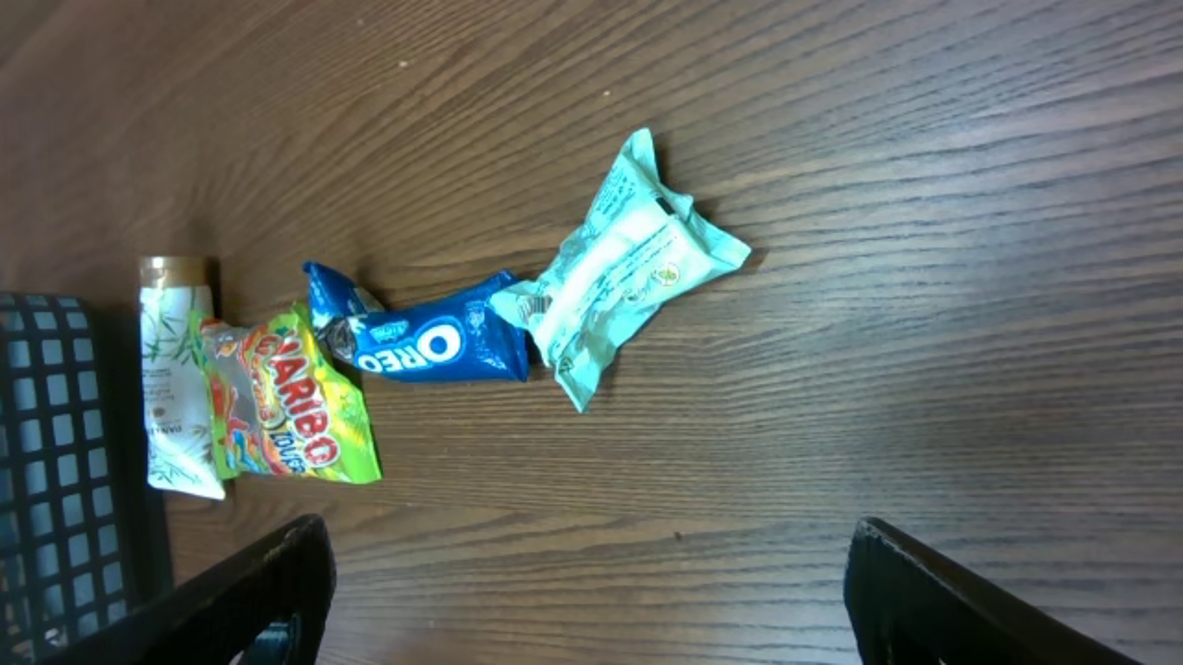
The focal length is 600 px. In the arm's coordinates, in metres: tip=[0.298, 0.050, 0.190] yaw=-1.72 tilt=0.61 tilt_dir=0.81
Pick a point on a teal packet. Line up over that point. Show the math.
Teal packet: at (620, 268)
Going straight down, the gripper lands at: (811, 374)
Offset right in the picture: about -0.077 m
Offset up in the picture: about 0.046 m
Picture right, in the arm's axes = (cos(yaw), sin(yaw)) = (cos(-1.72), sin(-1.72)) = (-0.149, -0.989)
Picture up, in the arm's axes = (-sin(yaw), cos(yaw)) = (0.989, -0.149)
Move = offset right * picture right + offset up * picture up = -0.077 * (-0.149, -0.989) + 0.046 * (0.989, -0.149) = (0.057, 0.069) m
Goal = tip + move = (0.298, 0.050) + (0.057, 0.069) = (0.355, 0.119) m
Distance to move = sqrt(0.057^2 + 0.069^2) = 0.089 m
Lined up to begin with (within 0.02 m)? 0.089 >= 0.02, so no
